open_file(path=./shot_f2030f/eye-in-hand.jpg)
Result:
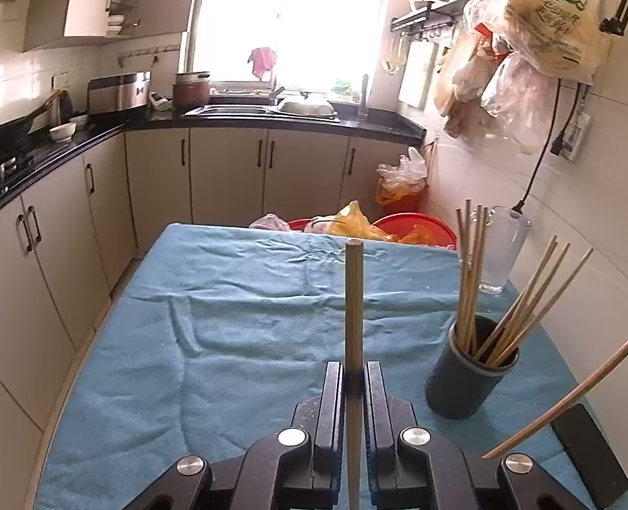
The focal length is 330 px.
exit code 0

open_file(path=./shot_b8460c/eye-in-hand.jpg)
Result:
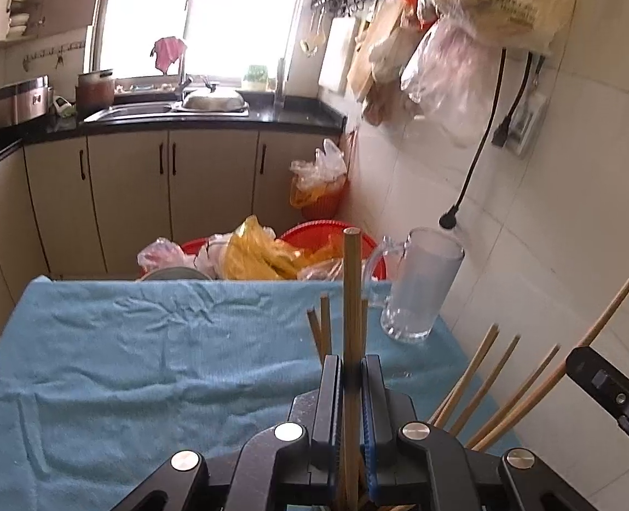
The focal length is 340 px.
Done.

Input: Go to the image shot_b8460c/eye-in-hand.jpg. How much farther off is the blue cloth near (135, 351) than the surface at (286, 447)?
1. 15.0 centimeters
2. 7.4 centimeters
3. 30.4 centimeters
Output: 3
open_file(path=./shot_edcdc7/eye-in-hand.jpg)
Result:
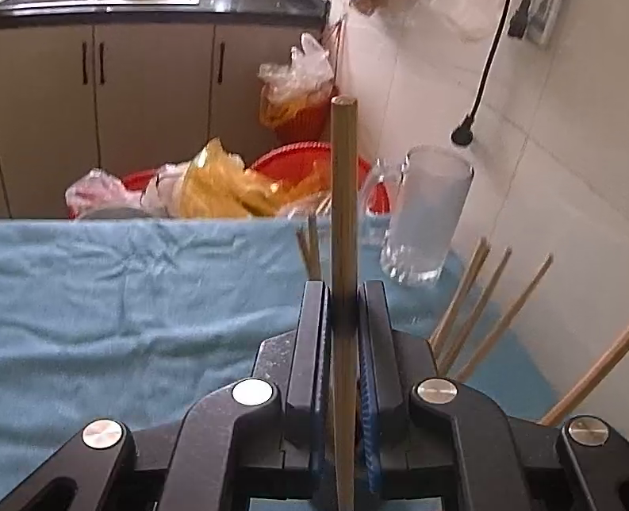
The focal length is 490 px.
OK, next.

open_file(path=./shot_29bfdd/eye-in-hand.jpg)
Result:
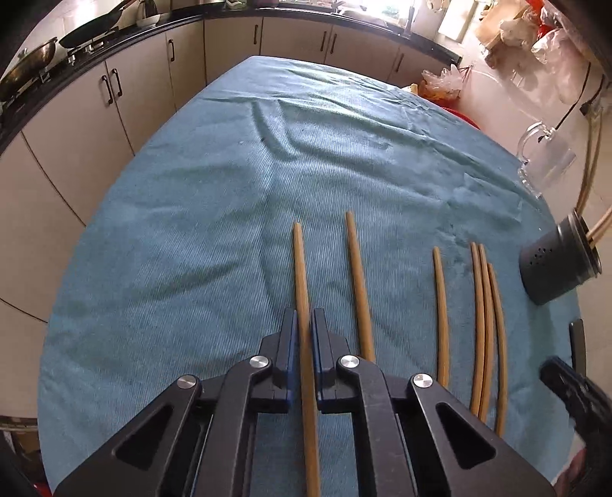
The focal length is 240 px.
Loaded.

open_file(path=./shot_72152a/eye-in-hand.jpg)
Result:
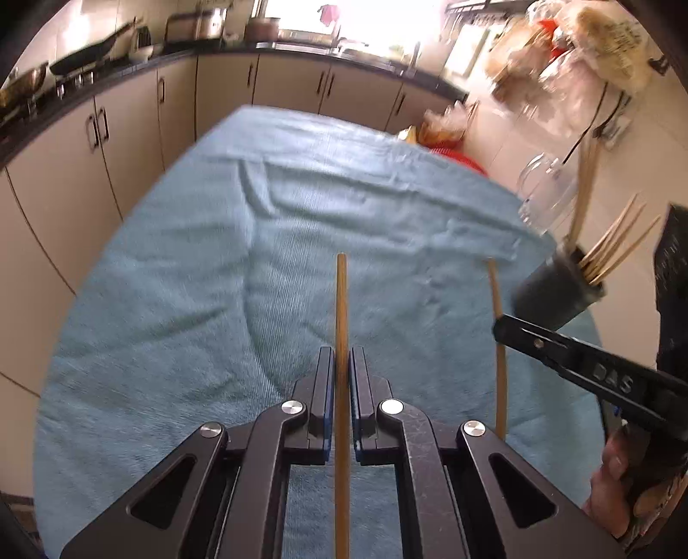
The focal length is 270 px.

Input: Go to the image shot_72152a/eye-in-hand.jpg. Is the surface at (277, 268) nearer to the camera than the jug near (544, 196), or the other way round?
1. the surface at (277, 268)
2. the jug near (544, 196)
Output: 1
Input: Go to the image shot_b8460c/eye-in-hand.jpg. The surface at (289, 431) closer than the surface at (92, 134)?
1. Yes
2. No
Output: 1
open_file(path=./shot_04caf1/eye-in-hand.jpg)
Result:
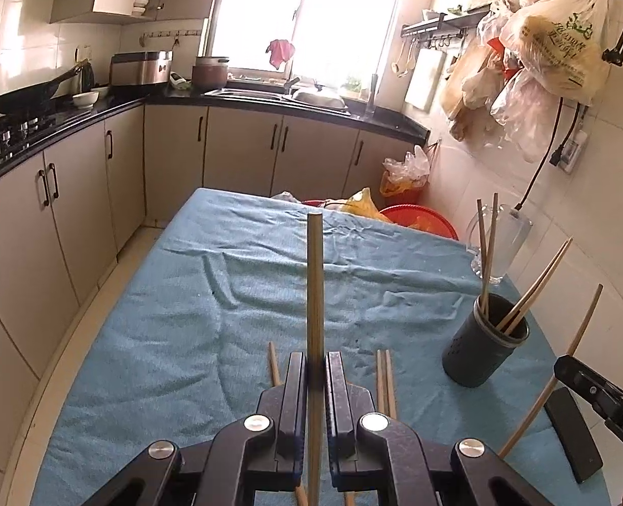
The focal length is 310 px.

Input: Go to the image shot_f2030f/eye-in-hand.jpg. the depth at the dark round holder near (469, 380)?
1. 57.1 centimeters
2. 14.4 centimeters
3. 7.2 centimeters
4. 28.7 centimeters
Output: 4
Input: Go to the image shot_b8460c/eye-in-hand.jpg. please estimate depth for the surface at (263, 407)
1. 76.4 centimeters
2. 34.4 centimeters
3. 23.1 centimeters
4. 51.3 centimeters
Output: 2
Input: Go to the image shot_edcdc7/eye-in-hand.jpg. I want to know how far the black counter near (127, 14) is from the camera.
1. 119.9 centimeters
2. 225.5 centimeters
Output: 1
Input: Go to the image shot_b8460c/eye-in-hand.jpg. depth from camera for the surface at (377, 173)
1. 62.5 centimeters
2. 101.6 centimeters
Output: 2
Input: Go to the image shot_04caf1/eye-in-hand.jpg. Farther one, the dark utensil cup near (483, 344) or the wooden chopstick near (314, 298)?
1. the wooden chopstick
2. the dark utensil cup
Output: 2
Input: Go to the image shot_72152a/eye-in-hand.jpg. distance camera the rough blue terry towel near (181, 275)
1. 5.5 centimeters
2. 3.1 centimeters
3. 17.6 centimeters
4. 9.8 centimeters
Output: 3
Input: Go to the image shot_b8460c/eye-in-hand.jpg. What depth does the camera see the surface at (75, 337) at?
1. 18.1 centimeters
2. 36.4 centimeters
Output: 2
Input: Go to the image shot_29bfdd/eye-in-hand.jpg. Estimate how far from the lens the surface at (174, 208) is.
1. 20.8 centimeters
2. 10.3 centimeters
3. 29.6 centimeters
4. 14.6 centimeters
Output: 4
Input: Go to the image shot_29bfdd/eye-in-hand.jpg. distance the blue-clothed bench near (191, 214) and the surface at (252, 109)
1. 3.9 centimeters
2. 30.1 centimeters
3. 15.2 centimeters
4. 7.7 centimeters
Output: 3
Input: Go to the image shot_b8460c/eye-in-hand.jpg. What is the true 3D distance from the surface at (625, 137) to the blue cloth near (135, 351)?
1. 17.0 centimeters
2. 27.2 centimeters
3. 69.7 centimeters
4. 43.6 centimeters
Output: 3
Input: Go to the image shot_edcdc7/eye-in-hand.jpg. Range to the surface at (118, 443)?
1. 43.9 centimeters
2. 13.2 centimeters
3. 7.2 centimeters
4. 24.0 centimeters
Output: 3
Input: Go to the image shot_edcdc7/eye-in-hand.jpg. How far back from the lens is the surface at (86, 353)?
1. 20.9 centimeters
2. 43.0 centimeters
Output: 2
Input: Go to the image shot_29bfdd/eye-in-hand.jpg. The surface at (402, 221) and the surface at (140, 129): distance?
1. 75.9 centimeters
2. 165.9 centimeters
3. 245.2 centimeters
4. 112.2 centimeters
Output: 4
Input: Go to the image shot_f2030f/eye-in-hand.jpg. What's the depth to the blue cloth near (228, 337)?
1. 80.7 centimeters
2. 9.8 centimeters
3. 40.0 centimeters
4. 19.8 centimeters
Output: 3
